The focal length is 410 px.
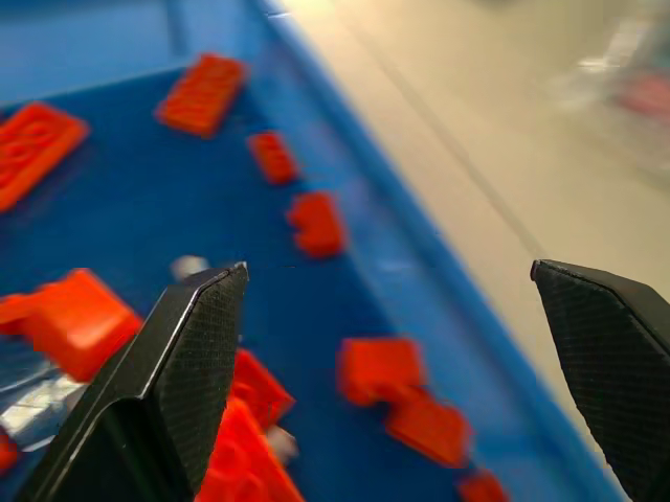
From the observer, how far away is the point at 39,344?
171 mm

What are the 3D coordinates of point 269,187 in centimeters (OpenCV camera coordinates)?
(-3.5, -3.7, 24.0)

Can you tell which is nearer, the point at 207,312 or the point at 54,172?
the point at 207,312

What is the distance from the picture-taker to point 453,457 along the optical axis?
17.2cm

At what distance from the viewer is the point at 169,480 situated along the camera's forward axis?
6.5 centimetres

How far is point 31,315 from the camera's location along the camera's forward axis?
0.554 ft

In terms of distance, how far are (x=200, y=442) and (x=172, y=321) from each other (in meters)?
0.022

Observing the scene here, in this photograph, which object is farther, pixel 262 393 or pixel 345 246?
pixel 345 246

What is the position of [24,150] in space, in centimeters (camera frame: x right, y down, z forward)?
(-16.8, -5.5, 22.4)

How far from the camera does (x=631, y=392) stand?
0.222ft

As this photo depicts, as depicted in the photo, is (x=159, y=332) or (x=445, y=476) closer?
(x=159, y=332)

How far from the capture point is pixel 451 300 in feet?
0.734

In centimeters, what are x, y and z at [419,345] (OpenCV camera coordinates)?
(4.4, 4.7, 20.5)

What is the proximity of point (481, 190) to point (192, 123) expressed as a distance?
0.194 m

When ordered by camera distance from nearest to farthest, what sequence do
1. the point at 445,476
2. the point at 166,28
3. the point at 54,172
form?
the point at 445,476 → the point at 54,172 → the point at 166,28

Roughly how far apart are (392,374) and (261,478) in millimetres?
68

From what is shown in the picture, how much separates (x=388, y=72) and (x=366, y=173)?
0.116 metres

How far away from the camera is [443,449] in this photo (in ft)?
0.568

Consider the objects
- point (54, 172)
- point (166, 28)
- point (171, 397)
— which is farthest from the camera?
point (166, 28)

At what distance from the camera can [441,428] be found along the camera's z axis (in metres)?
0.177

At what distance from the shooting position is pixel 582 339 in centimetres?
8.2

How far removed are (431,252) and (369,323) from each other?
6.3 cm

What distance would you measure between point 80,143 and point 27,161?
2.8 cm
